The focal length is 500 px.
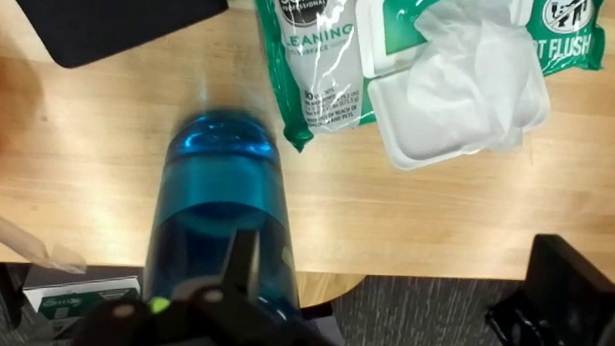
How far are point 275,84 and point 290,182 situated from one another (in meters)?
0.119

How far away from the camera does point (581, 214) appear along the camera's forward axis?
0.506 meters

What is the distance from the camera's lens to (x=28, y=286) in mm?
1442

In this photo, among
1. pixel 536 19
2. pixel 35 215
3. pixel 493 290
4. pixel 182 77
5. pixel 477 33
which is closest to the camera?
pixel 477 33

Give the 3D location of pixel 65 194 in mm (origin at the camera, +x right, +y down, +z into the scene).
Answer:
(-199, 18, 411)

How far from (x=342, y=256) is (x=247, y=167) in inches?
7.29

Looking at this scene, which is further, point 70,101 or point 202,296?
point 70,101

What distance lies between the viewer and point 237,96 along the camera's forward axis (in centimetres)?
37.5

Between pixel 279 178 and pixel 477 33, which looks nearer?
pixel 477 33

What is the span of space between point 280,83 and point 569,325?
235mm

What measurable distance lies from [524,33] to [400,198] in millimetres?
201

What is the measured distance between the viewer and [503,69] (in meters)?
0.295

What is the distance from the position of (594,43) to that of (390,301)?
176.7 cm

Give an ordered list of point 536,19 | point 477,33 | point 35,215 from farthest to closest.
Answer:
point 35,215
point 536,19
point 477,33

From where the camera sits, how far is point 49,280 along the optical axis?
4.714 ft

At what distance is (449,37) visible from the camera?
28.9 cm

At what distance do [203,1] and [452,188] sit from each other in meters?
0.269

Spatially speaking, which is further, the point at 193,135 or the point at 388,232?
the point at 388,232

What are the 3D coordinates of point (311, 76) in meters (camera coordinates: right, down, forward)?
(0.002, -0.059, 0.309)

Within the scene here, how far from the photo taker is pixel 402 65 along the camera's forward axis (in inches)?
12.37

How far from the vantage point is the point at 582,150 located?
0.453m

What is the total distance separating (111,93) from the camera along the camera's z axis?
363 millimetres

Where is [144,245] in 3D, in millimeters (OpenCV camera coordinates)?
(-151, 68, 461)
